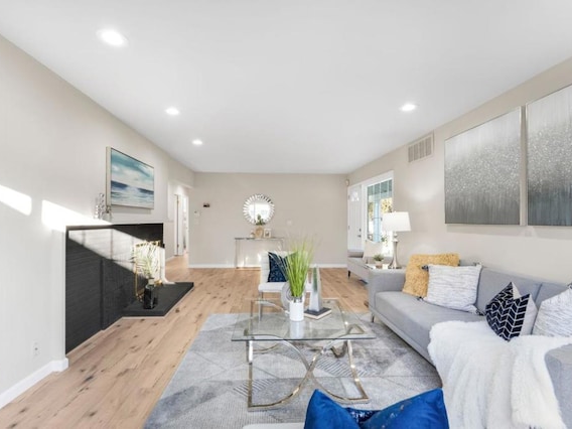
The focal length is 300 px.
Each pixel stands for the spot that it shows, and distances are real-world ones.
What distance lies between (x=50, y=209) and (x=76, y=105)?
1021 mm

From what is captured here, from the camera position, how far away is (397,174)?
4917 mm

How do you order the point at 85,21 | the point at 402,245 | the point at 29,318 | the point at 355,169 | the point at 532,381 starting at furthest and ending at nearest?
1. the point at 355,169
2. the point at 402,245
3. the point at 29,318
4. the point at 85,21
5. the point at 532,381

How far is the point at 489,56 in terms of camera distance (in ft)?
7.21

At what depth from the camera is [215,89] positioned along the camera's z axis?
2.65 meters

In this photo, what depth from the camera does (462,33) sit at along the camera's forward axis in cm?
191

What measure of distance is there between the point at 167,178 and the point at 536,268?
5157mm

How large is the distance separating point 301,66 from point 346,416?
7.42 ft

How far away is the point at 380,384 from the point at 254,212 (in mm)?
5567

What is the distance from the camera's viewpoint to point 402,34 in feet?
6.27

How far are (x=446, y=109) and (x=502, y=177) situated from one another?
3.02 feet

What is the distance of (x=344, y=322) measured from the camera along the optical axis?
2334 millimetres

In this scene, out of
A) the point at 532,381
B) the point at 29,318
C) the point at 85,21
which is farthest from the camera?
the point at 29,318

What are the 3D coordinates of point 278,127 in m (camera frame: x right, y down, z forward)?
(-0.10, -1.10, 3.77)

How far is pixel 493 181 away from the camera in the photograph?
288 centimetres

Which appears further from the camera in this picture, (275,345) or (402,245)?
(402,245)

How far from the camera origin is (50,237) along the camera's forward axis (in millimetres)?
2344

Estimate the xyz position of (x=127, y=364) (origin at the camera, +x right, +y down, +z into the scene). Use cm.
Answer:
(-135, 127, 248)

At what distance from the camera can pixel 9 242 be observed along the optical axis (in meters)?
1.95

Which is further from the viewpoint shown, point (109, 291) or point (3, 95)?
point (109, 291)

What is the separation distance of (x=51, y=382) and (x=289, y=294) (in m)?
1.93

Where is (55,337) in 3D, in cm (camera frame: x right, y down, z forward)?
(-188, 101, 236)

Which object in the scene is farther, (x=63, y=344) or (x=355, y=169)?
(x=355, y=169)
